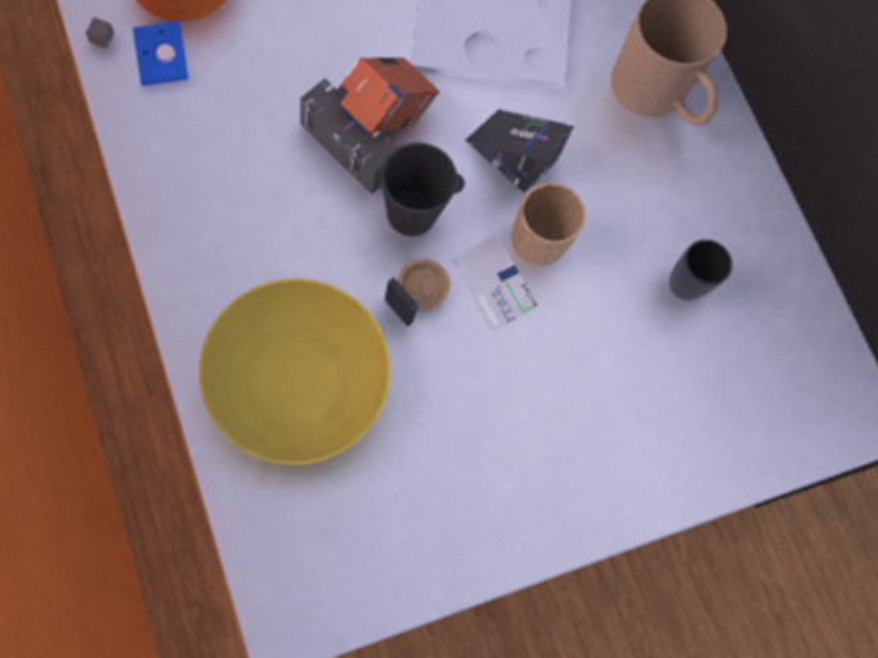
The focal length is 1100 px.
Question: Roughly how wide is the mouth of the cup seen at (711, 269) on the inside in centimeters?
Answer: 4.1

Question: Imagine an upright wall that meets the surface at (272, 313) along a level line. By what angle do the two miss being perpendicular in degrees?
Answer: 46

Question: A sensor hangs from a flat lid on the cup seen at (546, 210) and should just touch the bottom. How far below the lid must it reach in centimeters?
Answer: 6.7

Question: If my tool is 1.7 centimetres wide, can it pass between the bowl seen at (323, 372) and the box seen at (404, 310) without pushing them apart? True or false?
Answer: true

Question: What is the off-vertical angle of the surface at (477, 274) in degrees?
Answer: 90

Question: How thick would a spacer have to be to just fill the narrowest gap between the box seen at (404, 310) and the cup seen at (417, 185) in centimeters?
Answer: 5.8

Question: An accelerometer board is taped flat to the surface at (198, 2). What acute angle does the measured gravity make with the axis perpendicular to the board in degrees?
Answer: 90

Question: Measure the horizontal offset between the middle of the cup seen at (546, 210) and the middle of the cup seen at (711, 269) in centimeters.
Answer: 15.3

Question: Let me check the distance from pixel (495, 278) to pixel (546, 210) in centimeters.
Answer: 8.7

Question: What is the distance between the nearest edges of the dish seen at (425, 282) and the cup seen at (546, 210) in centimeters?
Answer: 7.4

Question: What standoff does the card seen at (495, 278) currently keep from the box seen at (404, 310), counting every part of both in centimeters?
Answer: 6.4

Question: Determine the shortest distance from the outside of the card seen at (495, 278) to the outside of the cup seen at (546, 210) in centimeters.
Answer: 0.7

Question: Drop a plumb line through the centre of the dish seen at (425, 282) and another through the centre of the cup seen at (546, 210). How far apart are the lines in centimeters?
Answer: 13.0

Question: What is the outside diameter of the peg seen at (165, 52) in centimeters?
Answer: 1.7

